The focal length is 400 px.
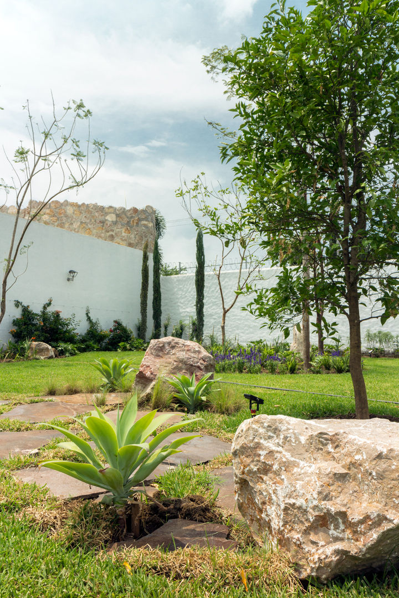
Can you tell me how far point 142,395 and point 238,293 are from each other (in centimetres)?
214

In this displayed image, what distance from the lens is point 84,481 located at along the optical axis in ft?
6.68

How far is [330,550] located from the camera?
1.54 metres

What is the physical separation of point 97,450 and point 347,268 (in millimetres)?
2893

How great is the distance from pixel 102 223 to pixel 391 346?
14.9 metres

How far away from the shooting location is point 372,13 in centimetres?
325

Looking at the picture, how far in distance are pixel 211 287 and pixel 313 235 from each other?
1332cm

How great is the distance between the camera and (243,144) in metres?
4.02

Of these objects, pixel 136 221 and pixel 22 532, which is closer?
pixel 22 532

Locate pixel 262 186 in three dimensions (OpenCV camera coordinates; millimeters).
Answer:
(591, -1045, 3717)

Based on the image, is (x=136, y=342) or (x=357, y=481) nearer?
(x=357, y=481)

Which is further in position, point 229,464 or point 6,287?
point 6,287

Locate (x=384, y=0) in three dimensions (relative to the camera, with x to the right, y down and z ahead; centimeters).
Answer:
(146, -234, 313)

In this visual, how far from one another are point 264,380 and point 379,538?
6470 mm

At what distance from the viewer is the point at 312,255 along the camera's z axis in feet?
14.9

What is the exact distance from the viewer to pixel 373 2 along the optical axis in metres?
3.07

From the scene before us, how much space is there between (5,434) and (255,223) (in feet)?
10.1

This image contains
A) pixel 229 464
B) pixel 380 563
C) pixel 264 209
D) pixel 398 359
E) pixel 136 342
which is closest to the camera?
pixel 380 563

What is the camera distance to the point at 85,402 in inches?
214

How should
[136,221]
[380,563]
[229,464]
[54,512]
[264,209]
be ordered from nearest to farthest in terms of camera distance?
[380,563]
[54,512]
[229,464]
[264,209]
[136,221]

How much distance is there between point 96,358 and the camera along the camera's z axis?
11508 millimetres

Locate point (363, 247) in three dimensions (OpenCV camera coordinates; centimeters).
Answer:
(153, -48, 373)

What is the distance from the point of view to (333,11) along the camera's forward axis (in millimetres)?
3512
